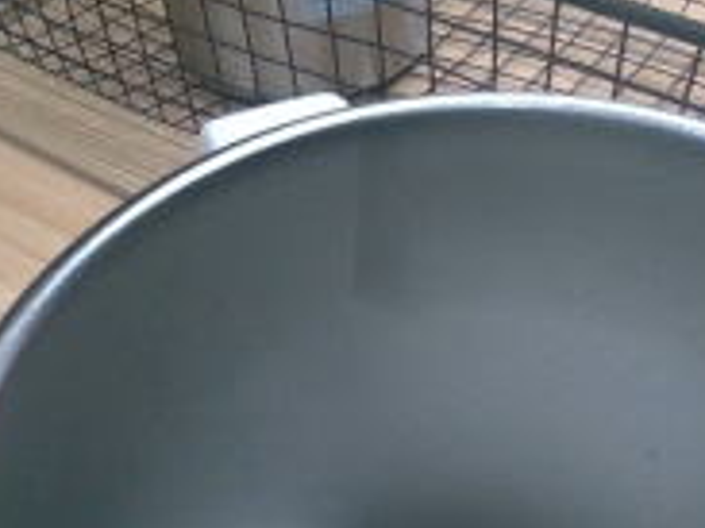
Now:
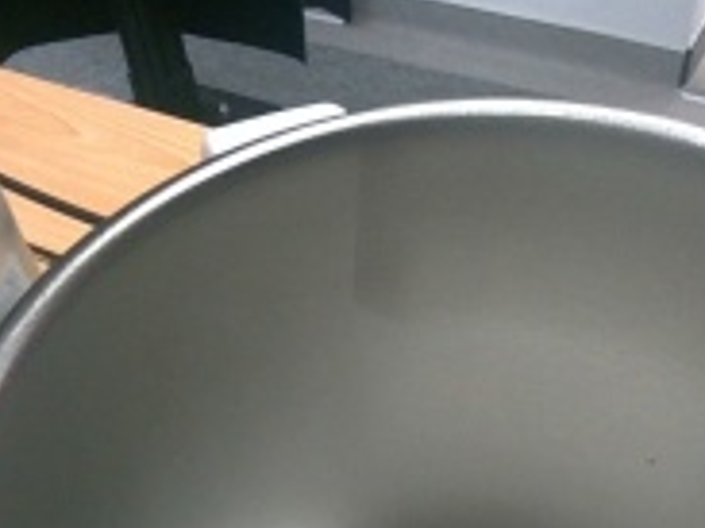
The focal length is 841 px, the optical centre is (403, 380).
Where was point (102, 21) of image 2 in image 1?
out of view
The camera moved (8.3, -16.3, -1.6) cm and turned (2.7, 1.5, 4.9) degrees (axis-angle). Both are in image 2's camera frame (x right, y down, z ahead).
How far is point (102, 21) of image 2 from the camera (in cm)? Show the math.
In image 1: out of view, so can't triangulate
Depth by eye ≈ 141.1 cm
